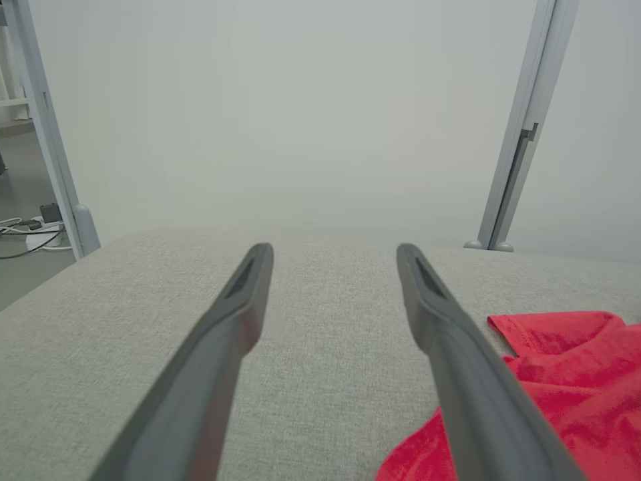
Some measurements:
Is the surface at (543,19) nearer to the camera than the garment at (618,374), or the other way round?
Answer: The garment at (618,374).
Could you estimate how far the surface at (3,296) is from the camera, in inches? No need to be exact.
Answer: Roughly 37 inches.
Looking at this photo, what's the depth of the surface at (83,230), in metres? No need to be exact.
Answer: Roughly 0.89 metres.
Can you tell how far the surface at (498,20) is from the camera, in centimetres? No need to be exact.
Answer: Roughly 52 centimetres.
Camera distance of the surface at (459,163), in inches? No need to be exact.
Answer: Roughly 25 inches.
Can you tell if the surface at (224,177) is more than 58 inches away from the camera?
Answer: No.
